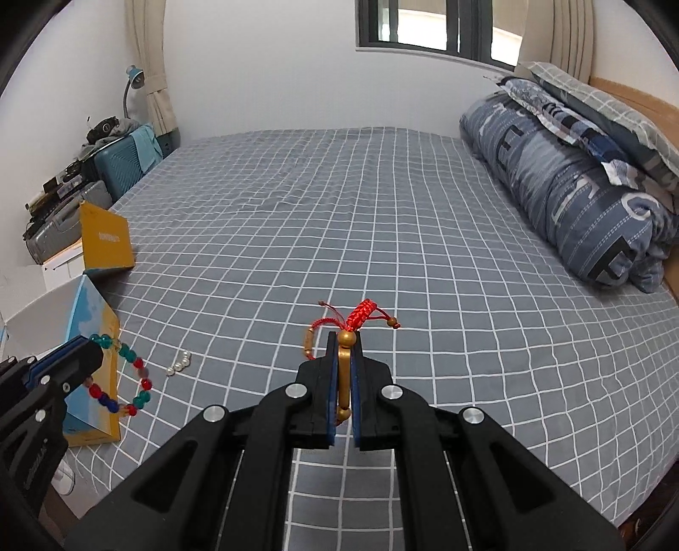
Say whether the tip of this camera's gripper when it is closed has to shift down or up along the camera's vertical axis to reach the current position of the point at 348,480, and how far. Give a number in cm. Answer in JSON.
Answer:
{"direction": "down", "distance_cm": 16.9}

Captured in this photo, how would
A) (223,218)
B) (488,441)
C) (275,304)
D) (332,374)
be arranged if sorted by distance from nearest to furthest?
(488,441), (332,374), (275,304), (223,218)

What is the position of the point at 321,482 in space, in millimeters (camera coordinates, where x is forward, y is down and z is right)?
(200, 208, -26)

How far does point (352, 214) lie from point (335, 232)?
0.289 ft

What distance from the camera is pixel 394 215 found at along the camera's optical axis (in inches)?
23.20

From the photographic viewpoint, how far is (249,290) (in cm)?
40.3

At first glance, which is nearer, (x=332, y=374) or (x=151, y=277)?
(x=332, y=374)

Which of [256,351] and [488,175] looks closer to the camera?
[256,351]

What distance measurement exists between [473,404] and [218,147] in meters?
1.243

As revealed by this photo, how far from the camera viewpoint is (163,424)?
227mm

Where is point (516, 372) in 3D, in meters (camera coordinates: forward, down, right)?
(0.277, 0.128, 0.224)

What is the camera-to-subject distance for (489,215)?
0.602m

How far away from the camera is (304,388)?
7.8 centimetres

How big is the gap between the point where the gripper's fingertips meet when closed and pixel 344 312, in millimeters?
240

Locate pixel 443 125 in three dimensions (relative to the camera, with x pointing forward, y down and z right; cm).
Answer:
(94.2, -65.5, 41.9)

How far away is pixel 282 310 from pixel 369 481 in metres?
0.257

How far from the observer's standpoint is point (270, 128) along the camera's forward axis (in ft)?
3.388

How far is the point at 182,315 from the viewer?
1.169 feet

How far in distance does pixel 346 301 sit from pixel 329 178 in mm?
493

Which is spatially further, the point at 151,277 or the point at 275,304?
the point at 151,277

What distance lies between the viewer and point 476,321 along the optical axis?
1.138ft

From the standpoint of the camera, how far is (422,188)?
699mm

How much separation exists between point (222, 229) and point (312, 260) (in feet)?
0.846

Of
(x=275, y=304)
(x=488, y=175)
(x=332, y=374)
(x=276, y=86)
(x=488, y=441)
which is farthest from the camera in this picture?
(x=276, y=86)

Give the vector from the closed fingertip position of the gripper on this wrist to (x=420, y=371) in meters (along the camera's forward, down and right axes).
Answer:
(0.167, 0.080, 0.088)

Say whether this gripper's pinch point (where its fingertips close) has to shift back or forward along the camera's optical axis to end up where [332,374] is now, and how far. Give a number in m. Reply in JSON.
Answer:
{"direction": "back", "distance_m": 0.040}

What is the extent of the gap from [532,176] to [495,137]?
0.810ft
